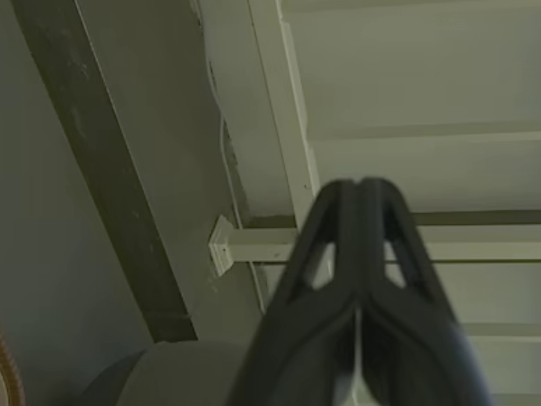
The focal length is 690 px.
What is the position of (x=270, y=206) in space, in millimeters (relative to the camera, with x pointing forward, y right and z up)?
(1272, 1, -6)

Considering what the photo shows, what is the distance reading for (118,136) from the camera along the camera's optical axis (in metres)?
0.833

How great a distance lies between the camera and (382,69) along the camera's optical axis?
1096mm

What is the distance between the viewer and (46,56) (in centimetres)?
77.8

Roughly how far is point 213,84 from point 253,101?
7.9 cm

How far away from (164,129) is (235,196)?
0.297m

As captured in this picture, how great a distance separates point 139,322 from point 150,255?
122mm

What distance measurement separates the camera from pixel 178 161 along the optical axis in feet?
3.206

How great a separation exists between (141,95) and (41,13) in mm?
170

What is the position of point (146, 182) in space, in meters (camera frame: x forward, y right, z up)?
(0.882, -0.156, 0.026)

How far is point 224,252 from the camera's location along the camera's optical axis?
3.638 feet

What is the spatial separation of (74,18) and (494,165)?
717mm

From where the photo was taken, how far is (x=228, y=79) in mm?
1139

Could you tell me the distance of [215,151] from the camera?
3.679 ft

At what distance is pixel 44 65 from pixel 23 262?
220mm

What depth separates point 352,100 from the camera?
44.99 inches

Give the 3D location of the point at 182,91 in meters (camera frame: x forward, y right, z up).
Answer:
(1.002, -0.127, 0.162)

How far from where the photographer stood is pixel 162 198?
3.047 feet
